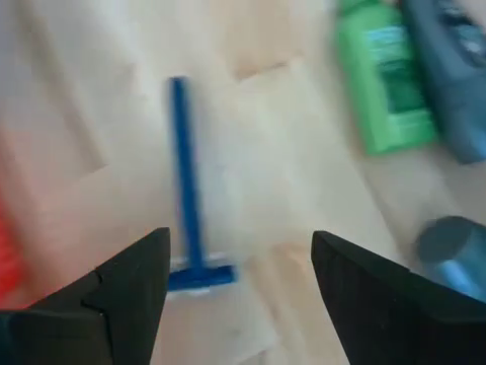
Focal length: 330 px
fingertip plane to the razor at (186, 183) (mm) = 68
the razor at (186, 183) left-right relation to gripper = left
